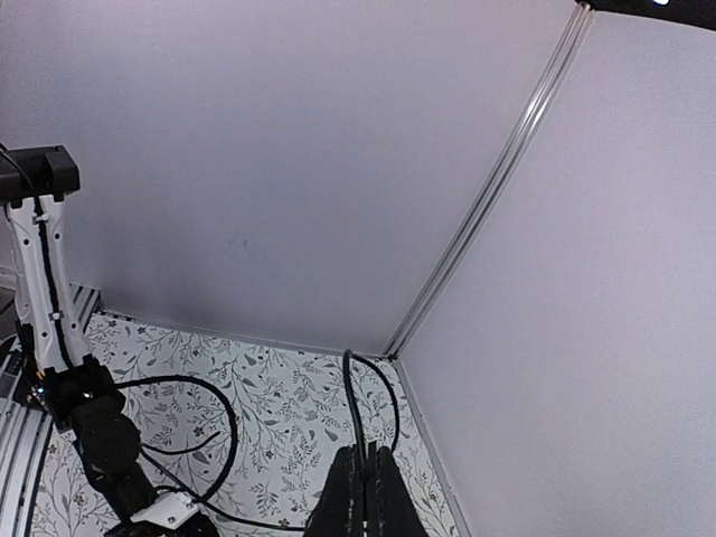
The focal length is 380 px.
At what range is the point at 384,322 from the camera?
36.76 inches

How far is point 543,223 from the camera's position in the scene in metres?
0.635

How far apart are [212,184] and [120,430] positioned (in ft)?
1.556

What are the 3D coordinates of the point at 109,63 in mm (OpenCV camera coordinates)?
(-412, -334, 473)

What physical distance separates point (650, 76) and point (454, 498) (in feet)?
2.803

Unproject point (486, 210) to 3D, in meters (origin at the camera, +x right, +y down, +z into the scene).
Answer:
(0.269, -0.117, 0.778)

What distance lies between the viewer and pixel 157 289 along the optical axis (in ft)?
2.406

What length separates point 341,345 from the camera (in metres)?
0.944

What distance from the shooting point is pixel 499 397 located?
641mm

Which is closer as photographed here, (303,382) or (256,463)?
(256,463)

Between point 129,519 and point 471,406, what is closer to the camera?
point 129,519

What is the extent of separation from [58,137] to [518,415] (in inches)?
37.68

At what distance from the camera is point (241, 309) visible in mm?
812

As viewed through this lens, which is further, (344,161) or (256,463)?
(344,161)

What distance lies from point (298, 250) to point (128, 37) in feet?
1.693

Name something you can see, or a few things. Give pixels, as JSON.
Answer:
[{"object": "cable", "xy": [352, 403]}]

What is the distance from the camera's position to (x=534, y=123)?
679 millimetres

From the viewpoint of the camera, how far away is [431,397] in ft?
2.681
